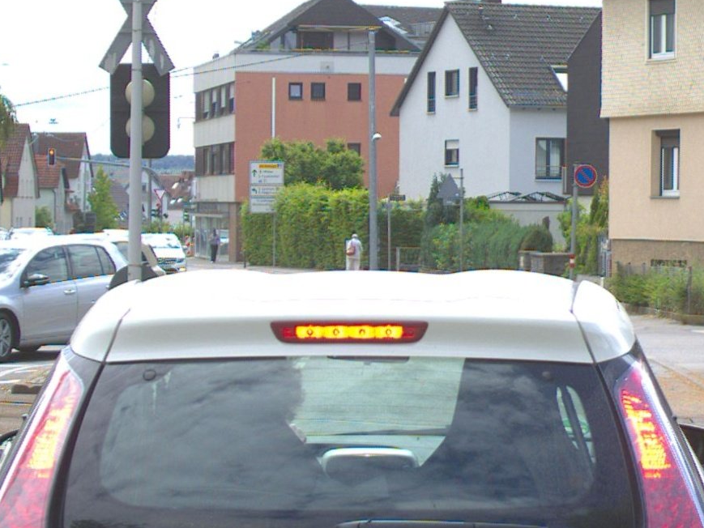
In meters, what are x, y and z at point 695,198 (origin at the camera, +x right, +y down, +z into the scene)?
(6.94, -1.31, 55.83)

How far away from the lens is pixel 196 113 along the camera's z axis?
99.0 feet

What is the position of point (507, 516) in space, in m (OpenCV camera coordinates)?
(0.29, 0.47, 5.19)

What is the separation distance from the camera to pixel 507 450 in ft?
16.5

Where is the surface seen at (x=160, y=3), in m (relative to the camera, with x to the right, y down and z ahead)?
(-2.04, -2.76, 29.77)

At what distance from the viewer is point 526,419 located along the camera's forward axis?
5.09 m

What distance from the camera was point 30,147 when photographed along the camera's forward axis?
7347 cm

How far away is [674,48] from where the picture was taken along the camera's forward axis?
5636 centimetres

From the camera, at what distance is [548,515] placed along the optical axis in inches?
203

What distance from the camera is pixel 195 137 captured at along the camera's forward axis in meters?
30.2

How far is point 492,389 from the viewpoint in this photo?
5207 millimetres

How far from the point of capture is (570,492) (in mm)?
5019
